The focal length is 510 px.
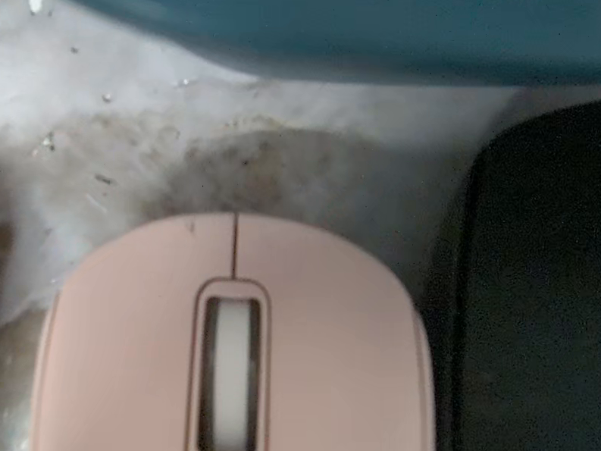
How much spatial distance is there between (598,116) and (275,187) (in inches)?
2.04

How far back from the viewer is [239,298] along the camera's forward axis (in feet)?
0.231

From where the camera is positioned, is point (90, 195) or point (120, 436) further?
point (90, 195)

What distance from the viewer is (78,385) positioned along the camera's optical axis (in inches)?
2.56

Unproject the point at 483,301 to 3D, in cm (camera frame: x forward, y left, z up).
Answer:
(8.0, -2.6, -1.1)

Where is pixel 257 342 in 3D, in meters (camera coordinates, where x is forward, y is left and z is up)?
(0.069, 0.006, -0.015)

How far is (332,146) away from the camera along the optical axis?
9.8 cm

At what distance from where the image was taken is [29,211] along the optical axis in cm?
9.1

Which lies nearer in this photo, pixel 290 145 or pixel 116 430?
pixel 116 430

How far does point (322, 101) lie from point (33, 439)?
0.071m

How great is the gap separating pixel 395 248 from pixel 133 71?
0.058 metres

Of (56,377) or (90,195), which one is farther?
(90,195)

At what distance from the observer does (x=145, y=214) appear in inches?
3.70

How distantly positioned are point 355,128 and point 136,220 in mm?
44

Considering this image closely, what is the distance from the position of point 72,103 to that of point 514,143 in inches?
3.01

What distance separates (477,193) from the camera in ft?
0.278

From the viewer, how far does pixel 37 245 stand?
0.092 meters

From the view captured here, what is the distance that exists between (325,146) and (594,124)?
0.136ft

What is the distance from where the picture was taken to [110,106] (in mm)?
92

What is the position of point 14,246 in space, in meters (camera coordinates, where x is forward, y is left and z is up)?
(0.091, 0.055, -0.004)

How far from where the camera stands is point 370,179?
0.325ft
